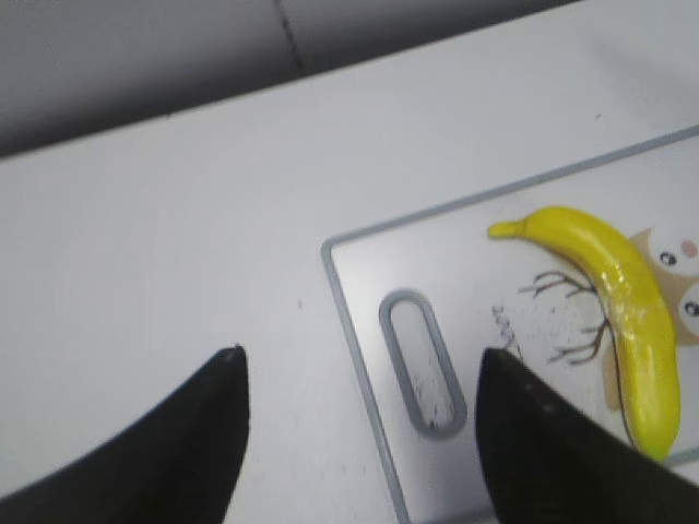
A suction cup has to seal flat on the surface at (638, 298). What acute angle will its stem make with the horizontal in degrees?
84
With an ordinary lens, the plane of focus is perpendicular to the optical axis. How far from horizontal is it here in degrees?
13
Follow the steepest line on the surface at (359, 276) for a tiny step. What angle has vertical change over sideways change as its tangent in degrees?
1
